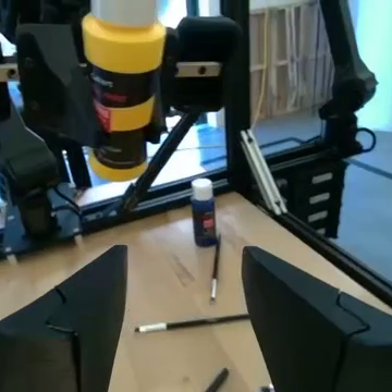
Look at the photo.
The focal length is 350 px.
Going by the picture from the wrist, should the gripper shift up or shift down to point at the bottle at (123, 92)?
up
Determine the left-right offset of the bottle at (123, 92) from the fingertips. [cm] A rough figure will do.
left 2cm
Question for the scene: gripper goes 3cm ahead in its facing direction — is the bottle at (123, 92) still beyond it?
yes
